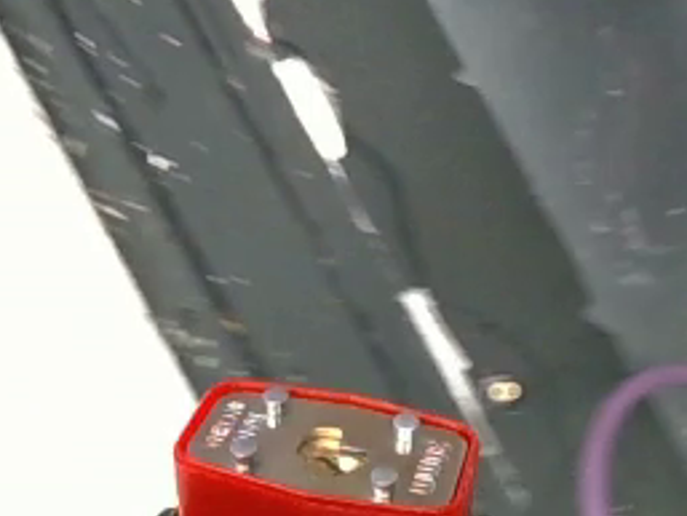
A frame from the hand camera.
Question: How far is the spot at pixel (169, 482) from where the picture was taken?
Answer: 38.3cm

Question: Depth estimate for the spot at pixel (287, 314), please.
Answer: 39.6cm

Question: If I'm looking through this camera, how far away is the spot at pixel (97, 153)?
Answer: 40.8cm

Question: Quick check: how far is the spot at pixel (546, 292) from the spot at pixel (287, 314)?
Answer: 9.8cm

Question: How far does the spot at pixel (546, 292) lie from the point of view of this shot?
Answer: 39.4cm

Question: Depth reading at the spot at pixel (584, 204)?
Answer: 40.0cm

